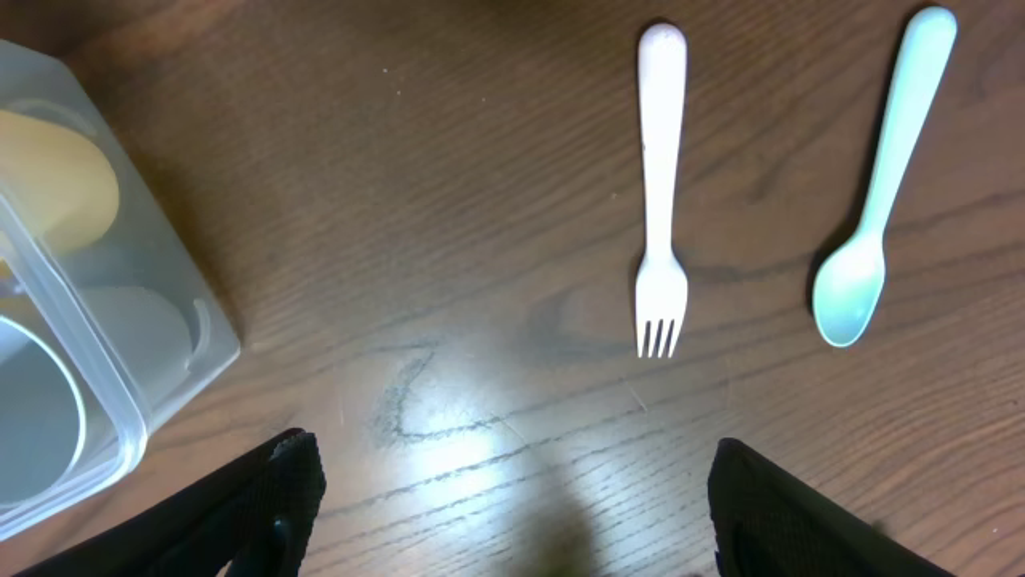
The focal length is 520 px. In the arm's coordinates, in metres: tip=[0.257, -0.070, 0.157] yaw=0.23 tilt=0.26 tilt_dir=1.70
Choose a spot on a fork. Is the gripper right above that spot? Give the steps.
Fork: at (660, 295)
Where the gripper would land: (500, 299)
Offset right in the image ≈ 0.079 m
Offset up in the image ≈ 0.004 m
Image right, in the arm's axes = (cos(yaw), sin(yaw)) = (cos(0.23), sin(0.23)) = (0.974, 0.228)
Image up, in the arm's axes = (-sin(yaw), cos(yaw)) = (-0.228, 0.974)
Move = offset right * image right + offset up * image up = 0.079 * (0.974, 0.228) + 0.004 * (-0.228, 0.974) = (0.076, 0.022) m
New position = tip + move = (0.257, -0.070) + (0.076, 0.022) = (0.333, -0.048) m
Length of the move = sqrt(0.076^2 + 0.022^2) = 0.079 m
Lined up (within 0.02 m)? 0.079 >= 0.02, so no
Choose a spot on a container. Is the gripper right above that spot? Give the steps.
Container: at (119, 342)
Where the gripper would land: (500, 299)
Offset right in the image ≈ -0.133 m
Offset up in the image ≈ 0.000 m
Image right, in the arm's axes = (cos(yaw), sin(yaw)) = (cos(0.23), sin(0.23)) = (0.974, 0.228)
Image up, in the arm's axes = (-sin(yaw), cos(yaw)) = (-0.228, 0.974)
Move = offset right * image right + offset up * image up = -0.133 * (0.974, 0.228) + 0.000 * (-0.228, 0.974) = (-0.130, -0.030) m
New position = tip + move = (0.257, -0.070) + (-0.130, -0.030) = (0.127, -0.100) m
Length of the move = sqrt((-0.130)^2 + (-0.030)^2) = 0.133 m
Lined up (within 0.02 m)? 0.133 >= 0.02, so no
